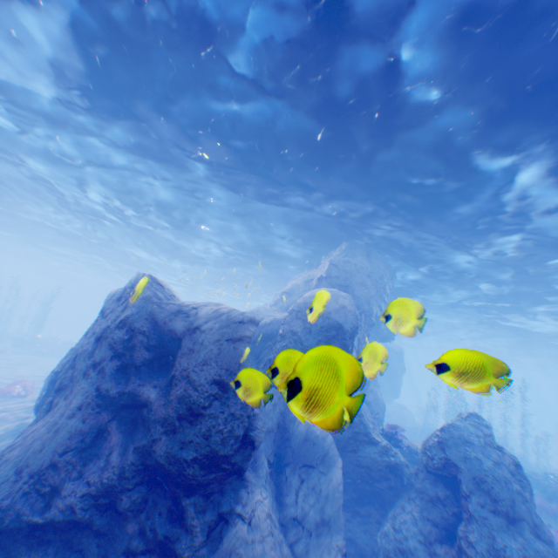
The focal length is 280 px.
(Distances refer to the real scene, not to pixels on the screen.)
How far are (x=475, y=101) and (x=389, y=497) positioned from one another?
1229 centimetres

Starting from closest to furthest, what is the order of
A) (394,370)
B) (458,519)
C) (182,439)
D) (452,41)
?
(182,439)
(452,41)
(458,519)
(394,370)

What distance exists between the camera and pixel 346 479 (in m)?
9.83

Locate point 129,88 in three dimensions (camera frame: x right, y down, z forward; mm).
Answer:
(-4869, -6204, 9086)

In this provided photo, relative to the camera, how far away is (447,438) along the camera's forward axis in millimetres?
8492

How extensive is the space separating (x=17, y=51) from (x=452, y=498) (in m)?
18.5

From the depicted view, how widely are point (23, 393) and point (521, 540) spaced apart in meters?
22.6

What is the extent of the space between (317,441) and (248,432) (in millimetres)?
3889

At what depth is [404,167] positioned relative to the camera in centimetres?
983

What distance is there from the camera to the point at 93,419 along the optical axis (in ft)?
19.7

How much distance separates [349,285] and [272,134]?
777 centimetres

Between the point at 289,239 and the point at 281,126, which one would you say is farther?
the point at 289,239

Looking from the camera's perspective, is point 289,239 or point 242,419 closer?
point 242,419

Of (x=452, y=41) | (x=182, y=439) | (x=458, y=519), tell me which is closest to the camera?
(x=182, y=439)

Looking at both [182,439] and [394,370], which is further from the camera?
[394,370]

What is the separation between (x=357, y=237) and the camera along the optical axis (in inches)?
615

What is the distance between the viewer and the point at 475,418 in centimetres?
921

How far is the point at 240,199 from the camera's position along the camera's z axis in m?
14.3

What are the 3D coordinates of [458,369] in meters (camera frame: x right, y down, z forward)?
(1.56, 0.78, 2.42)

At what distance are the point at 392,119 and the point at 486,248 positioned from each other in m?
9.44

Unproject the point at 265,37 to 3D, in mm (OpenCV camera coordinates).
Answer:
(-327, -5839, 6758)

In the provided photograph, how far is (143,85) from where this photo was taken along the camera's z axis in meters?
8.87

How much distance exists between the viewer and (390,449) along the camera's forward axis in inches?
377
